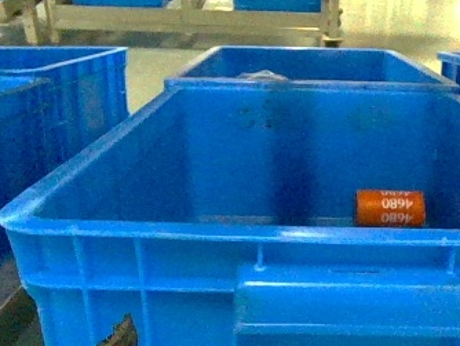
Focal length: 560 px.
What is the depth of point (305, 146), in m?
0.641
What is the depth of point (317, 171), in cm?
64.9
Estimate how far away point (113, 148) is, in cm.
37.7
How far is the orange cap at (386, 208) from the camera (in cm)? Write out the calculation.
Actual size ≈ 7.8 cm
Opposite edges: (356, 208), (424, 208)
Size in the image = 424 − 356 = 68 px
Distance = focal length × actual size ÷ size in the image = 560 × 7.8 ÷ 68 = 64.2 cm
